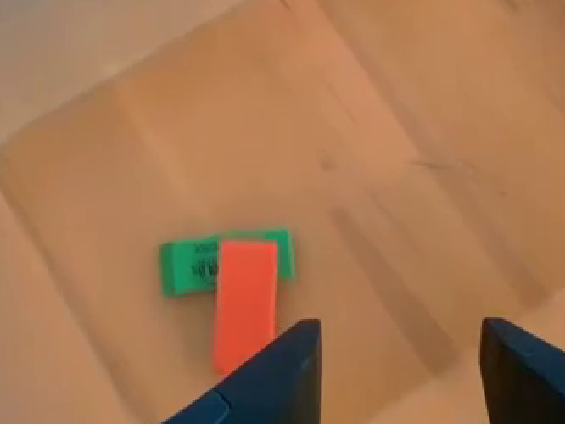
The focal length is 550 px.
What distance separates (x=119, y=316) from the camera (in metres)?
0.21

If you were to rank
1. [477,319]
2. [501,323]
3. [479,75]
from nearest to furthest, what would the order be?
[501,323], [477,319], [479,75]

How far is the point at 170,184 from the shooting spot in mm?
223

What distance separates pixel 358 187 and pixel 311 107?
0.04 metres

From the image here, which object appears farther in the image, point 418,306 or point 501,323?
point 418,306

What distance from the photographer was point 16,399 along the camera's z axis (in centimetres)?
20.9

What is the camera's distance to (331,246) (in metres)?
0.21

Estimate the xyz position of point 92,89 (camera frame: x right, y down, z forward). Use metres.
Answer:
(-0.074, -0.048, 0.234)

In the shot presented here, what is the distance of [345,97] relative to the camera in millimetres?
224

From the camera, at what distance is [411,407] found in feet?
0.64

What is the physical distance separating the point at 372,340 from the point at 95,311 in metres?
0.10

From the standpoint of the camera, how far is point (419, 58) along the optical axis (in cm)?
22.6

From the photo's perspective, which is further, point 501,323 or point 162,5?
point 162,5

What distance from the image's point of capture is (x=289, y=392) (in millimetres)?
72

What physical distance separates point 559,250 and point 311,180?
0.10 m

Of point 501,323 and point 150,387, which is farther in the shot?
point 150,387

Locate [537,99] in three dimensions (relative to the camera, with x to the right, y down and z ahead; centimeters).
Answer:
(10.5, -4.7, 21.7)

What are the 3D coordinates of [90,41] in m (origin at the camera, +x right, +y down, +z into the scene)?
(-0.076, -0.068, 0.237)

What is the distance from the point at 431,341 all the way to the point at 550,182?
8.0 centimetres

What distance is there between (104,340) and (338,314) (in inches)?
3.45

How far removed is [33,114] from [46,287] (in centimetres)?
6.9

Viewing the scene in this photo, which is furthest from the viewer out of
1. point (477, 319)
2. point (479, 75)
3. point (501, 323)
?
point (479, 75)

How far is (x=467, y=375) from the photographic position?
19.5cm
